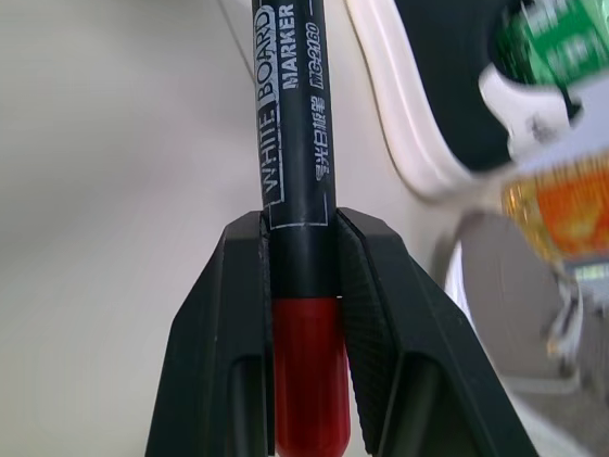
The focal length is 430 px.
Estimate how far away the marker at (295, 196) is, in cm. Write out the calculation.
Actual span ≈ 1.6 cm
Edge pixels: (263, 198), (335, 194)
Span in pixels = √((335 - 263)² + (198 - 194)²) = 72 px
Depth = focal length × actual span / span in pixels = 430 × 1.6 / 72 = 9.6 cm
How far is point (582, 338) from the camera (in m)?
0.269
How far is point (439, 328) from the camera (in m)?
0.061
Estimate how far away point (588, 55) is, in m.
0.251
